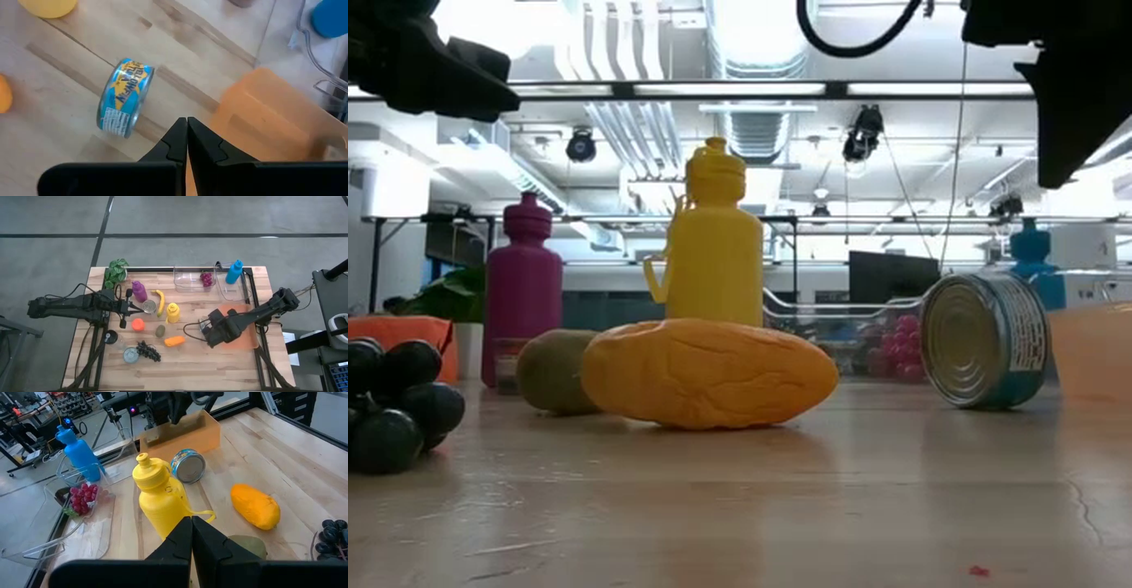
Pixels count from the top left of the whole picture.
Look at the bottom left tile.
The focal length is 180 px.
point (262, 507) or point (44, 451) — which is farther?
point (44, 451)

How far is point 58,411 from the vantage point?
4576 millimetres

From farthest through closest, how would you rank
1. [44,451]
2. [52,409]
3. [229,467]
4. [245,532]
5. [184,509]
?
[52,409], [44,451], [229,467], [245,532], [184,509]

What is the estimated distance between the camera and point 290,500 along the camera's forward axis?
338 millimetres

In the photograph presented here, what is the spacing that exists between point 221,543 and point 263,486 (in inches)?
14.24

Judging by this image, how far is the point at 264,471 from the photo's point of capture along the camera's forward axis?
0.41m

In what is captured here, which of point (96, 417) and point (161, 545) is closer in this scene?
point (161, 545)

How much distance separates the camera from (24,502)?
108.45 inches

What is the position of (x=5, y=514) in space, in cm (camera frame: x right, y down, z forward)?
(-258.8, 35.0, 265.0)

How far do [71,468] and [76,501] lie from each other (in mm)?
131

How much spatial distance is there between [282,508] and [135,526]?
0.32 meters

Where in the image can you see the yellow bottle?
[157,498]

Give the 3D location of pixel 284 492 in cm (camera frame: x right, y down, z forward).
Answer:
(22.3, 0.0, 35.7)

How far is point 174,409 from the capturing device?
0.41m

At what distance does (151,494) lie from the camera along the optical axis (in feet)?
0.81

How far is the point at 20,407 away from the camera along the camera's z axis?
3750 mm

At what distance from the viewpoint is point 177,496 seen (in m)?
0.25

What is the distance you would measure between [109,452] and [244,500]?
63.4cm
